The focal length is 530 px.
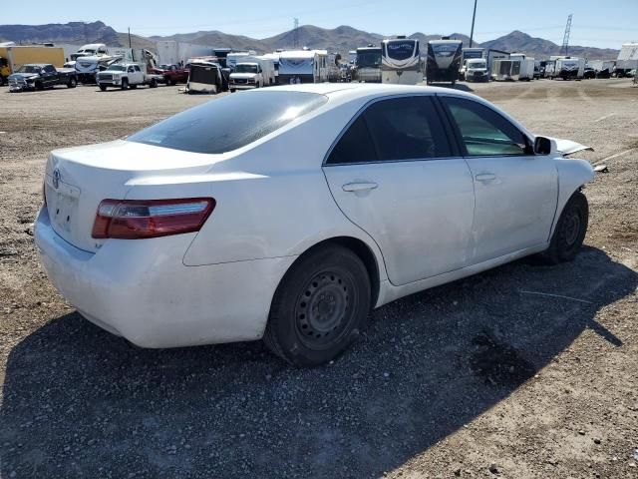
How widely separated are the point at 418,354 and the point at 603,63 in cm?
8481

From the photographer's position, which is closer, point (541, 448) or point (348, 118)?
point (541, 448)

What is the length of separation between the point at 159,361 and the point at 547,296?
10.0ft

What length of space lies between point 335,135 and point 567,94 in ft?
111

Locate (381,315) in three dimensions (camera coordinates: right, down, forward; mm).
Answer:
(468, 572, 3980)

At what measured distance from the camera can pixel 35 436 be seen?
8.59ft

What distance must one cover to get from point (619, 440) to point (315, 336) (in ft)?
5.54

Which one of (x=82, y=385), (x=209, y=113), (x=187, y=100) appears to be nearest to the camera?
(x=82, y=385)

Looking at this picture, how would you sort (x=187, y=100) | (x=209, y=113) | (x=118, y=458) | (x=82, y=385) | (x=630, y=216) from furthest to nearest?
(x=187, y=100), (x=630, y=216), (x=209, y=113), (x=82, y=385), (x=118, y=458)

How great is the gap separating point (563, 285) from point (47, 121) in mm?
16460

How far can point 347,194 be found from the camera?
3094 millimetres

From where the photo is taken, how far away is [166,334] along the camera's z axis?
271cm

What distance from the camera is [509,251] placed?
4293mm

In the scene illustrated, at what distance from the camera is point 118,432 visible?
8.77 feet

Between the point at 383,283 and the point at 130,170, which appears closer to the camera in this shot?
the point at 130,170

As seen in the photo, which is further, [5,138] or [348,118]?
[5,138]

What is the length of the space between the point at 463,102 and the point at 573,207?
67.1 inches

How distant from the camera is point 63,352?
11.0 feet

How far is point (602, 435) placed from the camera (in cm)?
272

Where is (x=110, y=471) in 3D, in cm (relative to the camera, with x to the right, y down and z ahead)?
(-95, 106, 242)

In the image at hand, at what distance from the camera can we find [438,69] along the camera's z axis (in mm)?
34062

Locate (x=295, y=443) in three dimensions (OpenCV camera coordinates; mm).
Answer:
(-116, 1013, 2635)

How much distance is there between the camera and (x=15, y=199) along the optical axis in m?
6.84
